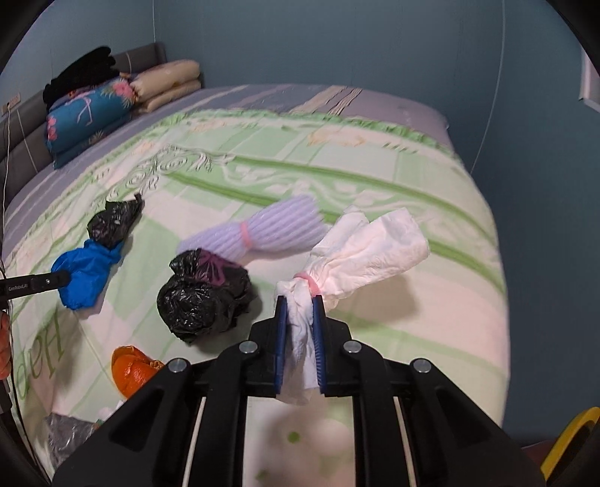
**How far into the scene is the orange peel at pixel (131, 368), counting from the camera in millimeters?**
~115 mm

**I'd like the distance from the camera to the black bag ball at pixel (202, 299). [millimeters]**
~141 mm

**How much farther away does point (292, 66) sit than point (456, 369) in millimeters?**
~1050 mm

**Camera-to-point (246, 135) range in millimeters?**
~449 mm

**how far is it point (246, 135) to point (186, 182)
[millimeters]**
~188 mm

